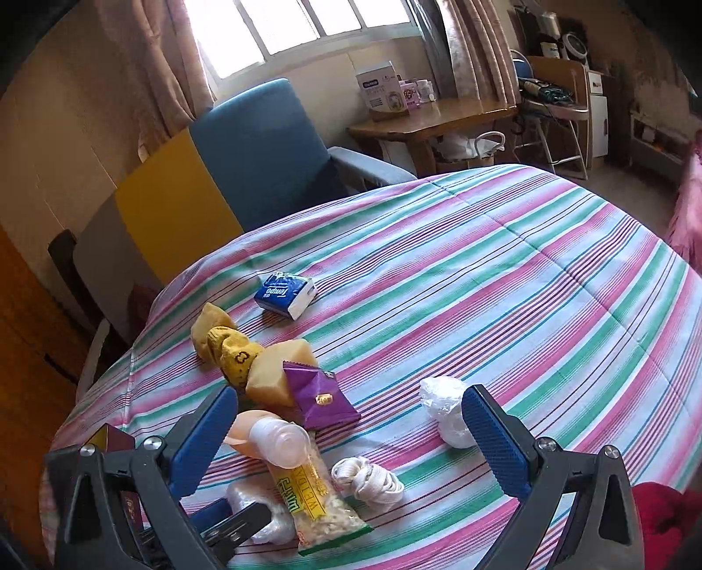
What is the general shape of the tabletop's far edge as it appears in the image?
The far edge of the tabletop looks curved.
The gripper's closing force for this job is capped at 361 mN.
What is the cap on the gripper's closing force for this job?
The closing force is capped at 361 mN.
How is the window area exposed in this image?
Overexposed and very bright
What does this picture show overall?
A robotic gripper with blue pads reaches over a table with a striped cloth and assorted small items, in a room with a chair and a window.
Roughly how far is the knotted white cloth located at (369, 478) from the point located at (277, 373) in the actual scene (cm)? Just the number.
11.5
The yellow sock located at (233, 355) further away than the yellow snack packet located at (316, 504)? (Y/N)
Y
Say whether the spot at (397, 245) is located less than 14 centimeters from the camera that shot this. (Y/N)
N
